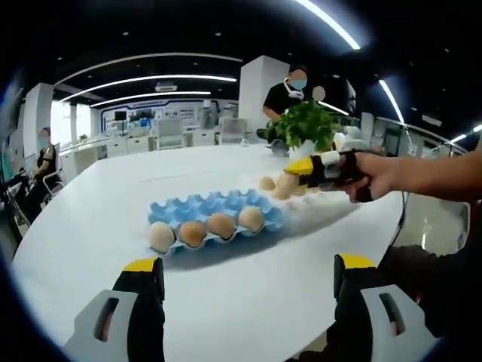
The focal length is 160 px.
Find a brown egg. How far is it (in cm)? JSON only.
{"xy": [251, 219], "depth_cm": 24.0}
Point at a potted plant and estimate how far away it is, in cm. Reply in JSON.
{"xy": [306, 126], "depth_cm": 68.8}
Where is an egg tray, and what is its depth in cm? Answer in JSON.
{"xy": [176, 211], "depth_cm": 26.8}
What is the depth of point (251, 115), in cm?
348.3
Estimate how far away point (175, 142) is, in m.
2.455
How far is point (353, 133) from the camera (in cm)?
26.5
